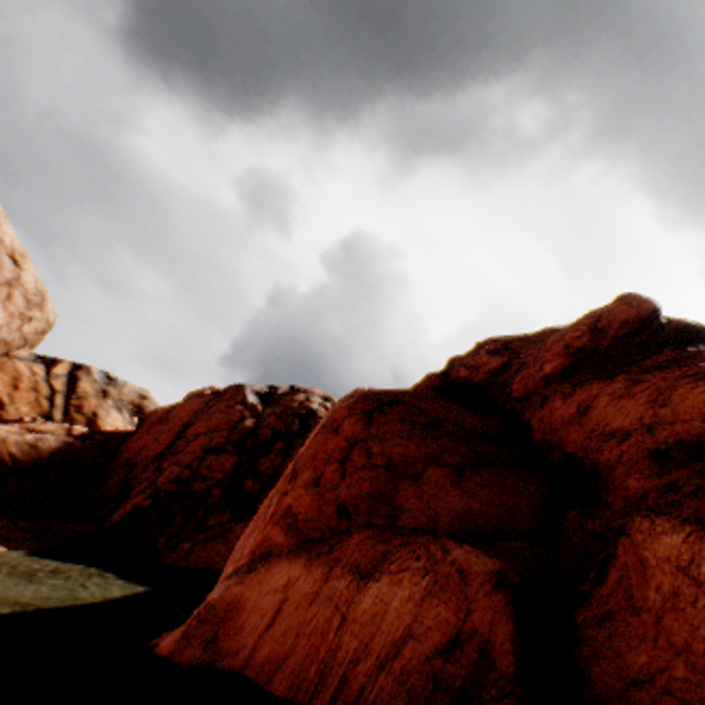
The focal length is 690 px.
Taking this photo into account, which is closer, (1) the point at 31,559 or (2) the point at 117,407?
(1) the point at 31,559

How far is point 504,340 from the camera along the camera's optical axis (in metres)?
15.5

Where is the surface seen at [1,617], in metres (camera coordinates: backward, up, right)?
(-16.53, -6.00, -8.07)

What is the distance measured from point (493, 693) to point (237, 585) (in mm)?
4762

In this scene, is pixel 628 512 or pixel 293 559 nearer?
pixel 628 512

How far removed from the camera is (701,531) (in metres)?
8.48

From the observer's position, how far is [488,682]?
990cm

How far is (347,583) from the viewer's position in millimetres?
11248

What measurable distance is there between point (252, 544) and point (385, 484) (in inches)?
141

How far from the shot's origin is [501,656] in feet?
32.5

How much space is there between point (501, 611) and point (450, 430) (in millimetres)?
4005

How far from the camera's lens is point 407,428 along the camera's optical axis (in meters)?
13.5

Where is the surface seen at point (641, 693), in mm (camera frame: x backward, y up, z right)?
(-8666, -3934, 3390)

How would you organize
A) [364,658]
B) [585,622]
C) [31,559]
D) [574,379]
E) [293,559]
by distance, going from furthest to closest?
[31,559], [574,379], [293,559], [364,658], [585,622]

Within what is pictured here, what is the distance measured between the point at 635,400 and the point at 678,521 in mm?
3162

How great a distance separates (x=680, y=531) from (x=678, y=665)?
4.75 feet

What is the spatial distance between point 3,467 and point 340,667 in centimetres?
2522

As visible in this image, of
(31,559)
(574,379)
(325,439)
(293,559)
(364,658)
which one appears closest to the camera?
(364,658)

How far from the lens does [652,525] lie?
8951 mm

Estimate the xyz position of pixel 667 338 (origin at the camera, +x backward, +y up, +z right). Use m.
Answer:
(-13.18, 0.32, 5.97)

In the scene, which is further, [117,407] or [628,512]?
[117,407]

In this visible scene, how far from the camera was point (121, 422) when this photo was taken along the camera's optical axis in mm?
61464

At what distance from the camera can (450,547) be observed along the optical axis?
1093cm
